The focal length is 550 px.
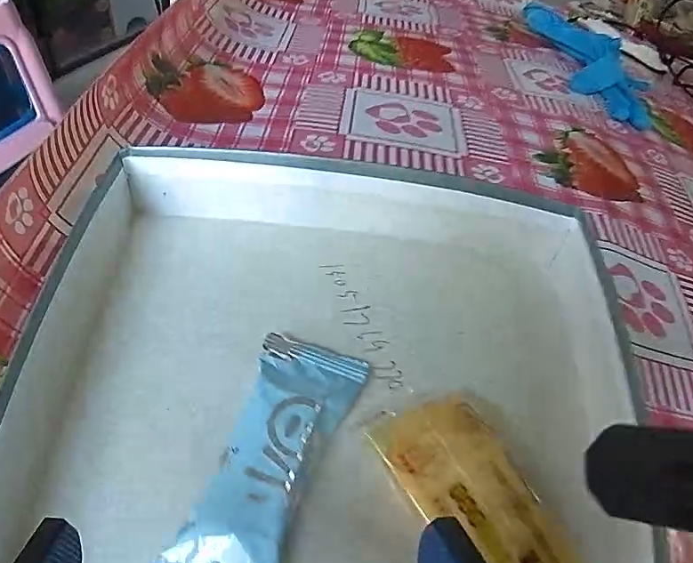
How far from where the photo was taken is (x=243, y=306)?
8.32 inches

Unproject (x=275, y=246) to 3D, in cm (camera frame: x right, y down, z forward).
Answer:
(-3.0, -1.5, 23.6)

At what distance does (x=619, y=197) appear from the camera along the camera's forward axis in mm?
315

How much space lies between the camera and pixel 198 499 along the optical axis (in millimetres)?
157

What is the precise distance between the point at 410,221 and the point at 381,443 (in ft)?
0.37

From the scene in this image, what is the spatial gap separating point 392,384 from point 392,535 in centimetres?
5.6

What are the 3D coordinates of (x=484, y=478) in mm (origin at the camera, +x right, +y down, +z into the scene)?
(45, 59, 160)

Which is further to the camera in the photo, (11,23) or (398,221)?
(11,23)

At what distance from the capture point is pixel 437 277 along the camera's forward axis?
0.771 ft

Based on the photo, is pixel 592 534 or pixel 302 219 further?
pixel 302 219

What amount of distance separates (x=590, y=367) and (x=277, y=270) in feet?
0.44

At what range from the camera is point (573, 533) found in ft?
0.54

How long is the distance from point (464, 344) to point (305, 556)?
10.3 centimetres

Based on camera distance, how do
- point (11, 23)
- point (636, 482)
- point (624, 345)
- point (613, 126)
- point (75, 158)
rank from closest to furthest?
point (636, 482)
point (624, 345)
point (75, 158)
point (613, 126)
point (11, 23)

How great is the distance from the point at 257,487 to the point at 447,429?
0.06 metres

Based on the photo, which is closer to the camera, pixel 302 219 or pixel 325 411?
pixel 325 411

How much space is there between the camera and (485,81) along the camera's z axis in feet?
1.31

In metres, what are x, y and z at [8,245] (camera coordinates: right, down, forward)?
(-0.128, -0.019, 0.183)

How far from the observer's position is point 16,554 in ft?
0.43

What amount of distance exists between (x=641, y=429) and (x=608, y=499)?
1.6cm

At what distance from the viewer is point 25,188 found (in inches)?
7.55

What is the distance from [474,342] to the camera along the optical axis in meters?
0.21

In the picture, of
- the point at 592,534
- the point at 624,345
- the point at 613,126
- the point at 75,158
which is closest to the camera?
the point at 592,534
